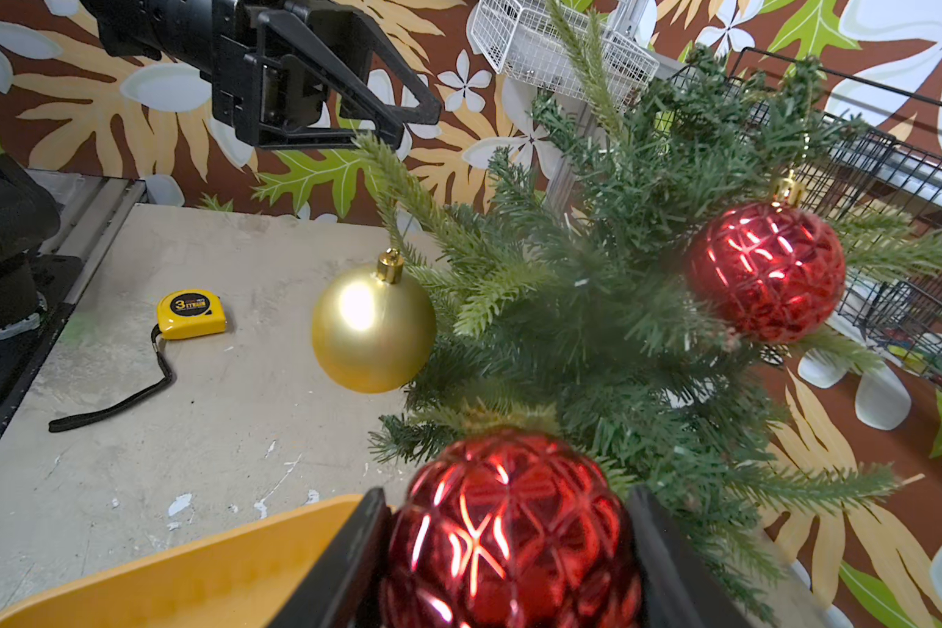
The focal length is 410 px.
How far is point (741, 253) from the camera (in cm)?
15.4
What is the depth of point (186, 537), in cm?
31.3
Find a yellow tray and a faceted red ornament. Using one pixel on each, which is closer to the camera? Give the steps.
Yellow tray: at (201, 594), depth: about 28.0 cm
Faceted red ornament: at (510, 558), depth: about 6.9 cm
Compare the depths: 6.9 < 28.0
Closer: faceted red ornament
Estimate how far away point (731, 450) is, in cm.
19.7
